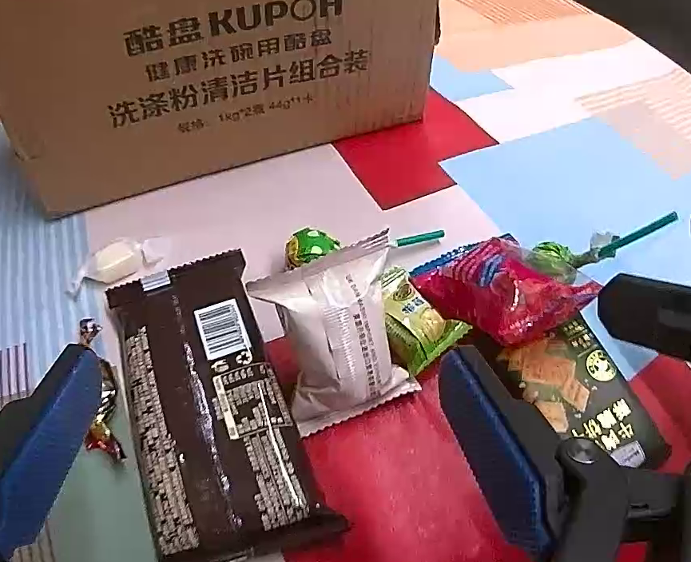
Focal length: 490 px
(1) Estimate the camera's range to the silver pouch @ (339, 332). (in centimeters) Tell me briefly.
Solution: 16.1 centimetres from the camera.
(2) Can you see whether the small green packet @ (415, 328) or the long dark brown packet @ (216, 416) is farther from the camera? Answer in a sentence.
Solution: I think the small green packet.
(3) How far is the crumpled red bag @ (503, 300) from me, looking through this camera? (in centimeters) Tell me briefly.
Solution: 17.7 centimetres.
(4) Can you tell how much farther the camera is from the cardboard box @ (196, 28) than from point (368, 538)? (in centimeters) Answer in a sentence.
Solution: Depth difference is 3.5 centimetres.
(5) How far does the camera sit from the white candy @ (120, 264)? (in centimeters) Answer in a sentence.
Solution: It's 21.0 centimetres away.
